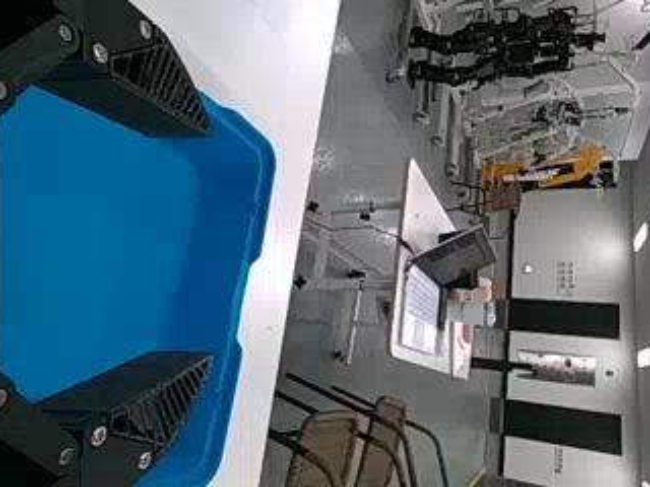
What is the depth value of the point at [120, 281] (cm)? 39.1 cm
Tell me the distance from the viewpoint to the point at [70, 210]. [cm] 35.1 cm
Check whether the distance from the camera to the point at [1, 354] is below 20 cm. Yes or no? no
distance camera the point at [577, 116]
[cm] 370.9 cm
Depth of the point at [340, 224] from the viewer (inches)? 100.7 in
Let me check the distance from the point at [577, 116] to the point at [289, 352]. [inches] 132.0 in
